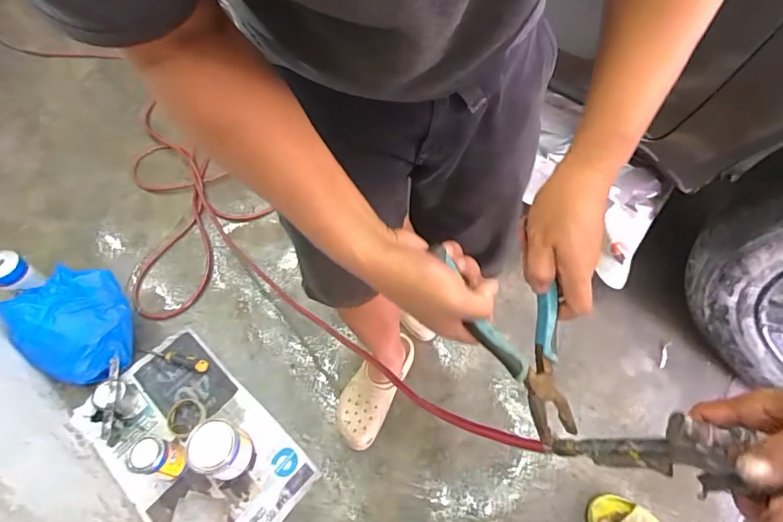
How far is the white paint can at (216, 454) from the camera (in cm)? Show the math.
Edges: (185, 450), (254, 450)
True span ≈ 15.0 cm
Span in the image = 254 - 185 = 69 px
Focal length ≈ 450 px
Depth = focal length · true span / span in the image = 450 · 15.0 / 69 = 97.8 cm
